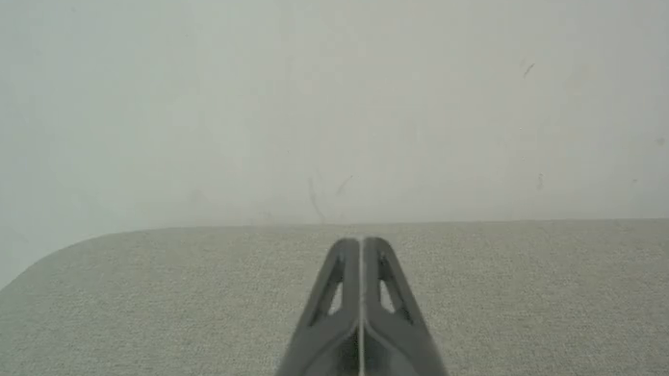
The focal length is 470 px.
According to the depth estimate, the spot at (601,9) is 41.4 centimeters from the camera.
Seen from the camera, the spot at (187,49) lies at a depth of 47.9 centimeters.
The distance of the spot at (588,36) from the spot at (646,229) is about 19.2 centimeters.
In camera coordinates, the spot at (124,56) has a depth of 48.9 centimeters.
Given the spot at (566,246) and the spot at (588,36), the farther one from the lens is the spot at (588,36).
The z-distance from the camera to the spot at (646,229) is 36.2 centimeters.
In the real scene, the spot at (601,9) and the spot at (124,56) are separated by 46.4 centimeters, point to point.
